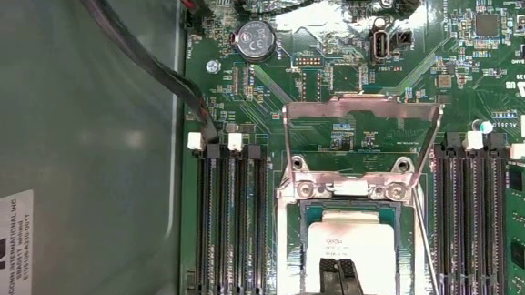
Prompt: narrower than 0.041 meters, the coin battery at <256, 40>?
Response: Yes.

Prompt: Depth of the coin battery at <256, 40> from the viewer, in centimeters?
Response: Roughly 19.0 centimeters from the viewpoint.

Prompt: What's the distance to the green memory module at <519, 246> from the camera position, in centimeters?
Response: Roughly 17.6 centimeters.

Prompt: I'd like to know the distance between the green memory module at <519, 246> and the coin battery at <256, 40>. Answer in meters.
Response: Roughly 0.167 meters.

